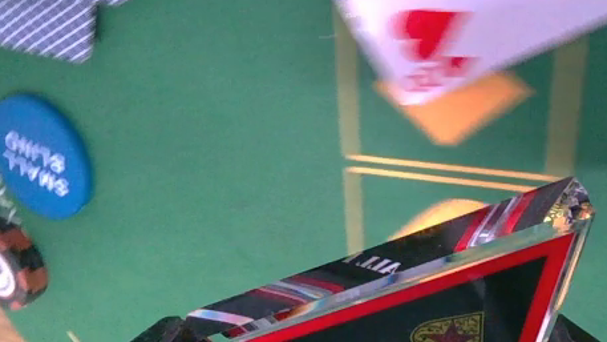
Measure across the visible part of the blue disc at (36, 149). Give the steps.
Actual size ≈ 4.7 cm
Edges: (7, 97), (72, 213)
Apparent size = sqrt((72 - 7)^2 + (213 - 97)^2) = 133 px
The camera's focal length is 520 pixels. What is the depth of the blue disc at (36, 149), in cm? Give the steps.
Distance from the camera = focal length * actual size / apparent size = 520 * 4.7 / 133 = 18.4 cm
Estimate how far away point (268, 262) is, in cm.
17.1
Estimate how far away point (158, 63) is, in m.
0.158
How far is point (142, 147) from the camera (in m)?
0.173
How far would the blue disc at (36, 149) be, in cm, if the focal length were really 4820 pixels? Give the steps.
Distance from the camera = focal length * actual size / apparent size = 4820 * 4.7 / 133 = 170.3 cm
